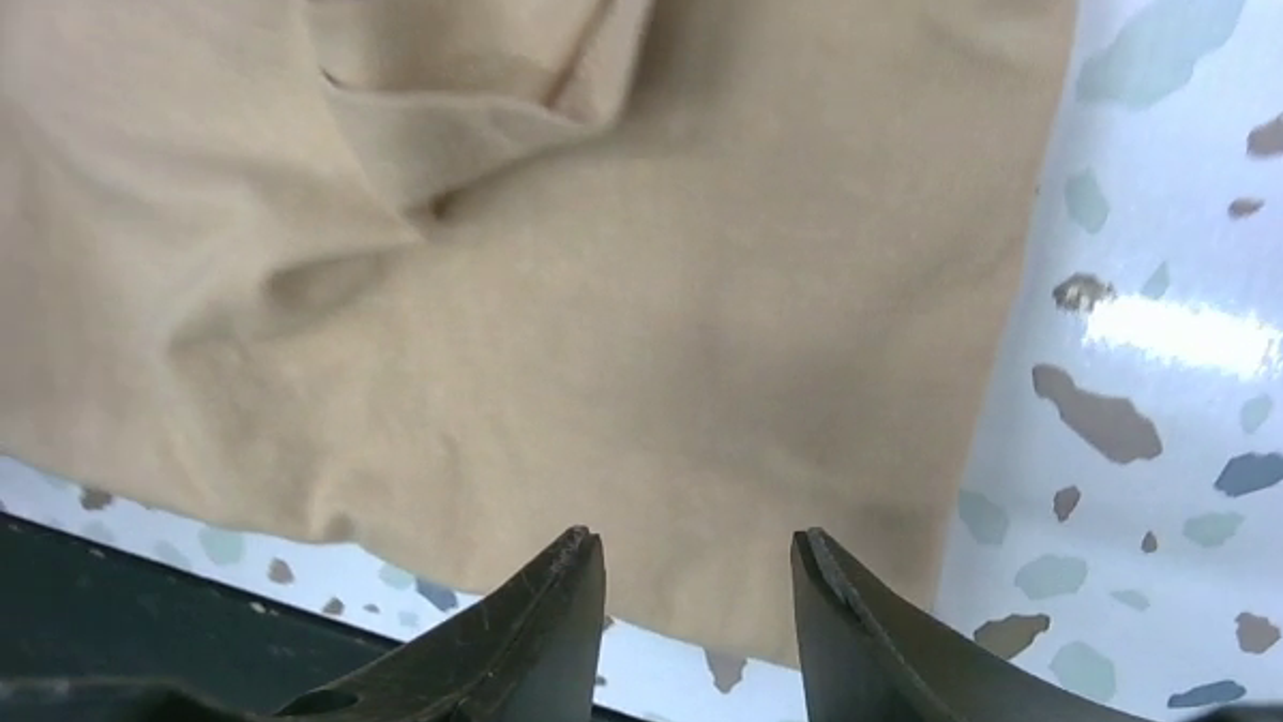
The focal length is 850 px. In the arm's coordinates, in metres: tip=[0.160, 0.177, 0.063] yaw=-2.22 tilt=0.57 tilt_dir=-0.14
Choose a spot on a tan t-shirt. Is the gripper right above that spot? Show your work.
Tan t-shirt: pixel (602, 241)
Spot straight below the gripper: (757, 451)
Error right in the picture ~ -0.034 m
Error up in the picture ~ 0.045 m
Picture right, in the arm's axes = (cos(yaw), sin(yaw)) = (cos(-2.22), sin(-2.22)) = (-0.605, -0.797)
Picture up, in the arm's axes = (-sin(yaw), cos(yaw)) = (0.797, -0.605)
Move = error right * picture right + error up * picture up = -0.034 * (-0.605, -0.797) + 0.045 * (0.797, -0.605) = (0.056, 0.000) m
Target = tip + move = (0.160, 0.177) + (0.056, 0.000) = (0.216, 0.177) m
Length of the move = sqrt(0.056**2 + 0.000**2) = 0.056 m
Lined up (within 0.02 m)? 0.056 >= 0.02, so no
